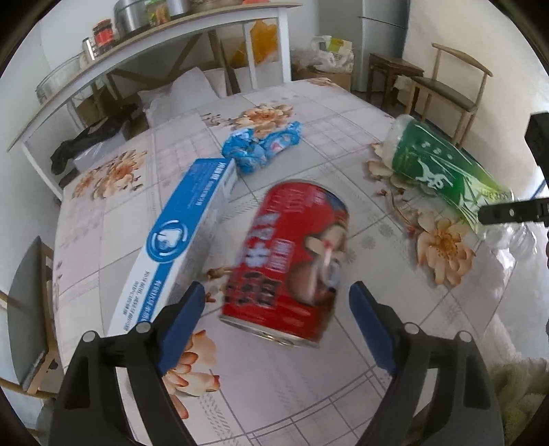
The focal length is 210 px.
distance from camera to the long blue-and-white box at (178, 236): 6.0 inches
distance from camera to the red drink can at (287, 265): 4.1 inches
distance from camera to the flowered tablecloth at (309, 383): 4.5 inches
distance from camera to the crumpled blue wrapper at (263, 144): 8.9 inches
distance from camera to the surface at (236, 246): 7.2 inches
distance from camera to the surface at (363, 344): 4.9 inches
